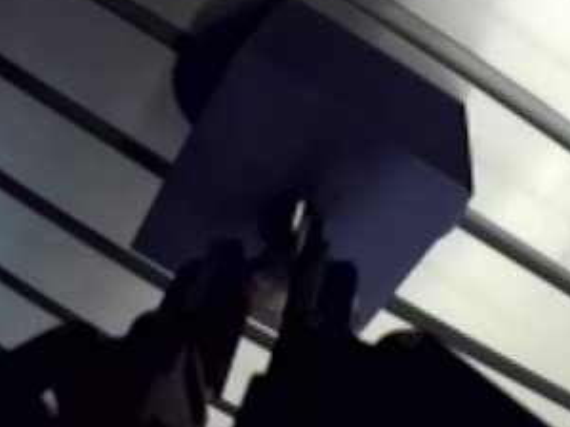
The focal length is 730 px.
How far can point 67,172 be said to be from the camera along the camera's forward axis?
299 mm

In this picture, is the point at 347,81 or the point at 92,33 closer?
the point at 347,81

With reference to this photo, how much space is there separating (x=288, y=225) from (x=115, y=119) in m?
0.115

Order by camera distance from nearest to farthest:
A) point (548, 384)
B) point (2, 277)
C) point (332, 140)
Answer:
point (332, 140) < point (548, 384) < point (2, 277)

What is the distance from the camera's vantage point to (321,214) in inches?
8.09

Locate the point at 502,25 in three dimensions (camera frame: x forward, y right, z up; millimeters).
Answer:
(236, 73, 64)

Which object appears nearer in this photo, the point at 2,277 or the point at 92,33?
the point at 92,33

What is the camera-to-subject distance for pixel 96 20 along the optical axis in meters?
0.265

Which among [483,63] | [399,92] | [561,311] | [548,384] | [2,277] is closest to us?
[399,92]

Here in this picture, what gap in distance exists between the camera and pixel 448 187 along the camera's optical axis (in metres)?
0.195

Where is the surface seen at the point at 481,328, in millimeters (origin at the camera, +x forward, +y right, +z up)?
(296, 81, -49)

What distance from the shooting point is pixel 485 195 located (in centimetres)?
26.8

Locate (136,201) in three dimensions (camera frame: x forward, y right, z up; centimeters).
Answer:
(29.9, -6.2, 0.5)

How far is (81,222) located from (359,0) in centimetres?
15.2

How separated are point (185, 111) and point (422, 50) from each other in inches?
3.43

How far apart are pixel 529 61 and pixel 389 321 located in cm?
12.3

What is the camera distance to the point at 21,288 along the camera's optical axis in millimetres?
340

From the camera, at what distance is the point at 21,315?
0.344 metres

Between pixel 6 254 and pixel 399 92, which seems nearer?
pixel 399 92

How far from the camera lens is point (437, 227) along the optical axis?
201mm

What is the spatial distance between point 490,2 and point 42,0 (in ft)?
0.550

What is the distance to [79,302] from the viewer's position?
0.331 m

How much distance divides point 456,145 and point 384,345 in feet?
0.333
